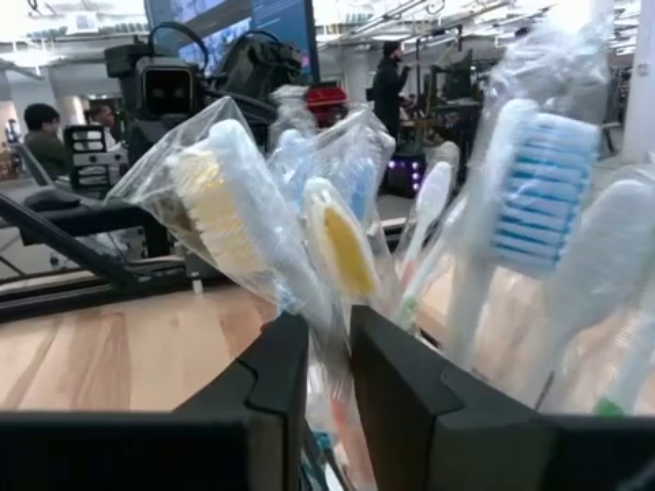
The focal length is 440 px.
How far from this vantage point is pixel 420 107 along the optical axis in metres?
5.149

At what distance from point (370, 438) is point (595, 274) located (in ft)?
0.195

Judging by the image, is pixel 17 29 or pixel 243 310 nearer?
pixel 243 310

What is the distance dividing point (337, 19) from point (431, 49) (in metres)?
1.134

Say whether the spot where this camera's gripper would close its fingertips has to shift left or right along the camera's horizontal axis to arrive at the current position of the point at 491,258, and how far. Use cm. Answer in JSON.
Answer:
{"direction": "right", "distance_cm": 3.9}

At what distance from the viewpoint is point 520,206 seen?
0.338 ft

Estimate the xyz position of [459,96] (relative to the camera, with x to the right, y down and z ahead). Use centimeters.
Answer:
(137.9, -158.3, 482.5)

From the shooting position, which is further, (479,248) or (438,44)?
(438,44)

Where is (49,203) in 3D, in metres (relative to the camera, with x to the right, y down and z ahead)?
(-0.558, -0.084, 0.837)

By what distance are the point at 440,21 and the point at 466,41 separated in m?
0.405

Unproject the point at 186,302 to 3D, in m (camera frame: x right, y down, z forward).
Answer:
(-0.173, 0.069, 0.528)

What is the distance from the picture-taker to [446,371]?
0.072 metres

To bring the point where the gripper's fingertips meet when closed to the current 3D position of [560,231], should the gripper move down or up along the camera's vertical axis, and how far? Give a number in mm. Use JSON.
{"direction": "up", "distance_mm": 22}

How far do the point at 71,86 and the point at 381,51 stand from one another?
3437 mm

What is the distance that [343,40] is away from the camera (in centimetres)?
523.6

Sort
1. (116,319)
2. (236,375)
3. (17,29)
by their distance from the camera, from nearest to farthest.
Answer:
(236,375) < (116,319) < (17,29)

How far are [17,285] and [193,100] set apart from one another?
0.428m

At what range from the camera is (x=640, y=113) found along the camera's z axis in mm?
5829

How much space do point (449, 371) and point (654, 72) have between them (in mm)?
7122

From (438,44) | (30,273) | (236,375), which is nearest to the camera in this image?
(236,375)

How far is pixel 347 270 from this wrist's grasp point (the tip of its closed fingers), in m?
0.015

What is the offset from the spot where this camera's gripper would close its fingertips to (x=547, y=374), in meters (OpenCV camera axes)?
(0.053, 0.012, 0.002)

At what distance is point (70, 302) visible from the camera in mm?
520

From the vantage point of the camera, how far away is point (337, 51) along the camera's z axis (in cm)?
528.3

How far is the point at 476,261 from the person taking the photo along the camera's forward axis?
0.111m

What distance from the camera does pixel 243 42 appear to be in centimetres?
60.2

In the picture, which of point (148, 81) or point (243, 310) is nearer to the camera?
point (148, 81)
